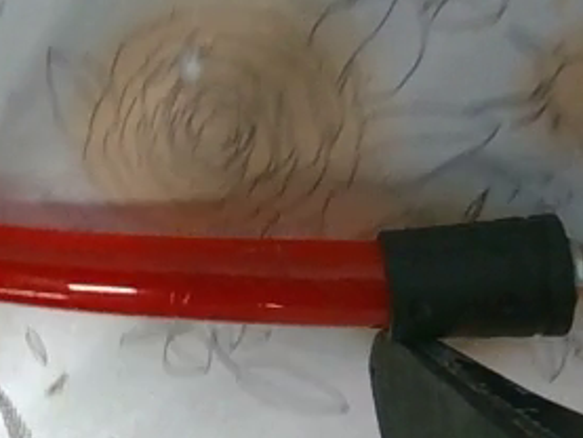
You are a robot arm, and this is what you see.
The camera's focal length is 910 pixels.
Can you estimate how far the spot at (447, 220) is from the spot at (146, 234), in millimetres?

47

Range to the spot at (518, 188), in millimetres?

143

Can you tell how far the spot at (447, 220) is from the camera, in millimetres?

146

